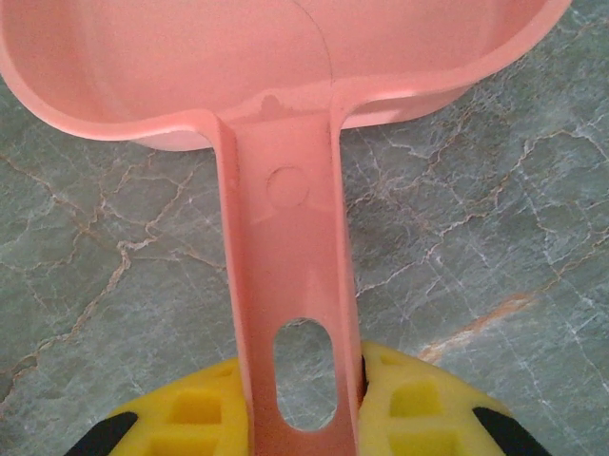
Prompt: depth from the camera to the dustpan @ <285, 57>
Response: 4.5 in or so.

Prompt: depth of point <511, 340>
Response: 4.8 in or so.

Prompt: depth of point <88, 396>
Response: 5.3 in or so.

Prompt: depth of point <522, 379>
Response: 4.9 in or so.

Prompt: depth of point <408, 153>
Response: 4.6 in or so.

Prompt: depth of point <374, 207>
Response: 4.8 in or so.

